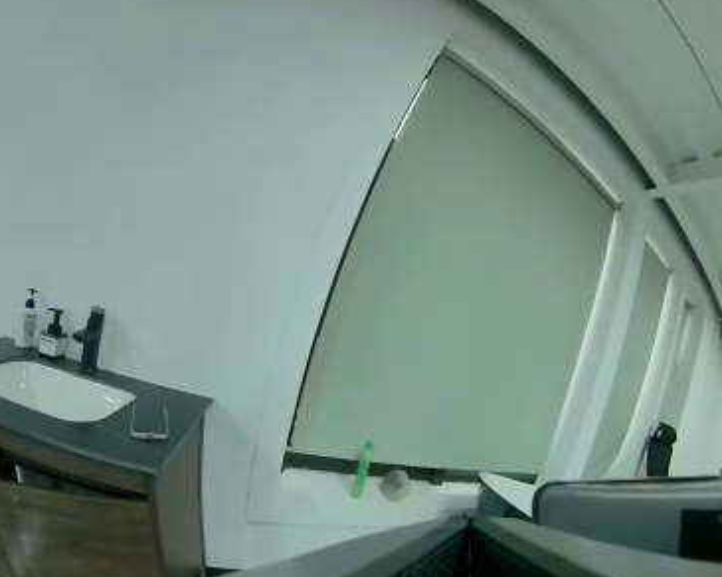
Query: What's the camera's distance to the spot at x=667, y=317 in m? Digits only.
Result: 1.73
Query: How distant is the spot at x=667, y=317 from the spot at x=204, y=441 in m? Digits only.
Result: 3.27
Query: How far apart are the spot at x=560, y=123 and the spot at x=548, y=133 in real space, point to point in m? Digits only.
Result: 0.09
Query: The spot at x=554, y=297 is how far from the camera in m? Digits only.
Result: 1.50
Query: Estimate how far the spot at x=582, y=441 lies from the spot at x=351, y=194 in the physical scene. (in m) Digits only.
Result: 1.84
